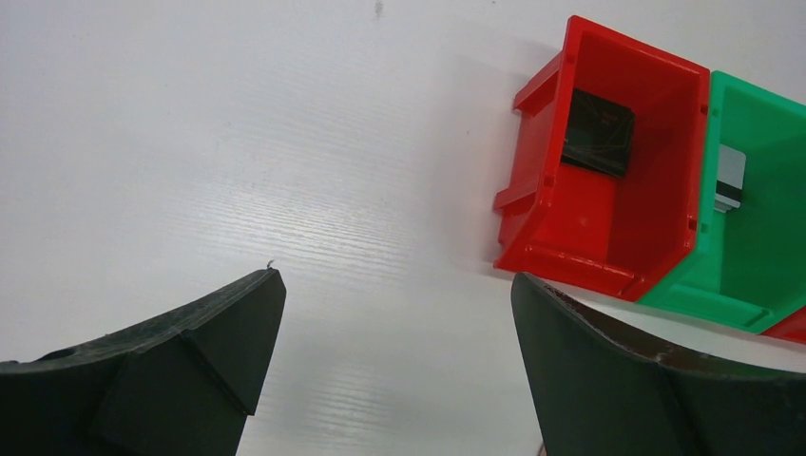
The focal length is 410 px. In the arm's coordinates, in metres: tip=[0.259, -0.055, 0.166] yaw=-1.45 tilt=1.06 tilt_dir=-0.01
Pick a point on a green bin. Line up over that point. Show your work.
Green bin: at (734, 285)
Where the gripper would land: (358, 287)
Error right in the picture ≈ 0.332 m
Error up in the picture ≈ 0.003 m
Picture right, in the arm's axes = (cos(yaw), sin(yaw)) = (cos(-1.45), sin(-1.45)) = (0.121, -0.993)
Picture up, in the arm's axes = (-sin(yaw), cos(yaw)) = (0.993, 0.121)
Move = error right · picture right + error up · picture up = 0.332 · (0.121, -0.993) + 0.003 · (0.993, 0.121) = (0.043, -0.329) m
New position = tip + move = (0.259, -0.055) + (0.043, -0.329) = (0.302, -0.384) m
Length of the move = √(0.043² + (-0.329)²) = 0.332 m
Lined up before moving (within 0.02 m)? 0.332 ≥ 0.02, so no
